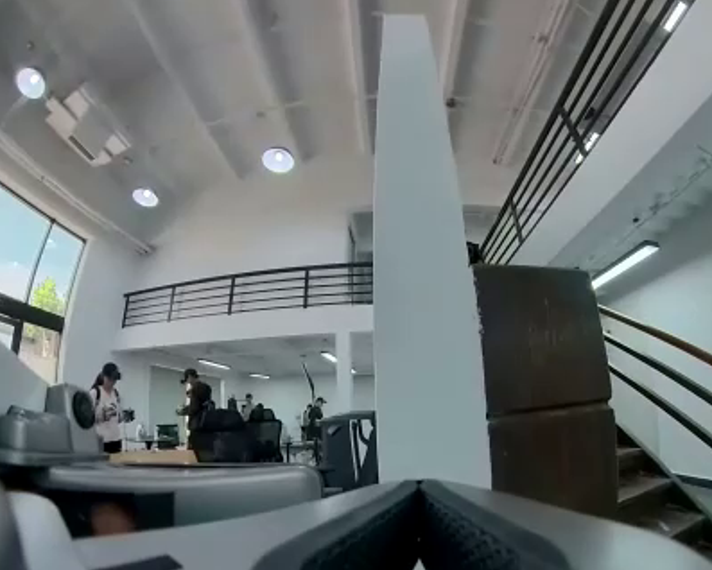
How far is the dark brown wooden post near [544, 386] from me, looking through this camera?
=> 0.6 feet
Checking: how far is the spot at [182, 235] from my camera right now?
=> 21.9 feet
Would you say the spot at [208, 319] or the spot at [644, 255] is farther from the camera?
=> the spot at [208, 319]
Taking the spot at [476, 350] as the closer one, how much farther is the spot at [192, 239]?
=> 20.9 feet
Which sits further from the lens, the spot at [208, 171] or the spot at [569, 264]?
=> the spot at [208, 171]
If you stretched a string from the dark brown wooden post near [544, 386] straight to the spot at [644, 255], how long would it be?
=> 8.9 feet
